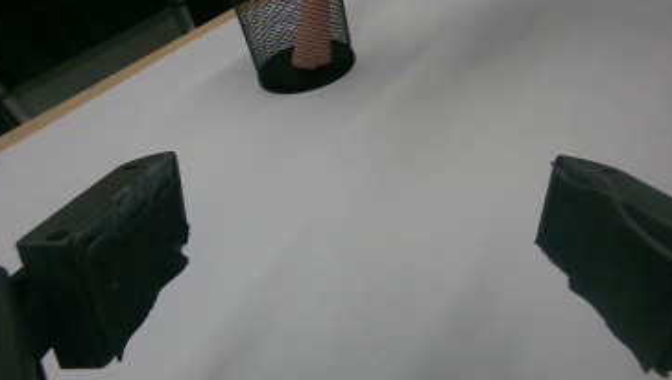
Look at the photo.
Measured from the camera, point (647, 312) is 6.6 centimetres away.
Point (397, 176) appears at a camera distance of 21.8 centimetres.
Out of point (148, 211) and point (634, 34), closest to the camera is point (148, 211).
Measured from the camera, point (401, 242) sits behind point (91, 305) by 11.5 centimetres.
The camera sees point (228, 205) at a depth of 22.8 centimetres.
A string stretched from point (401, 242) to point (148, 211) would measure 12.4 centimetres.
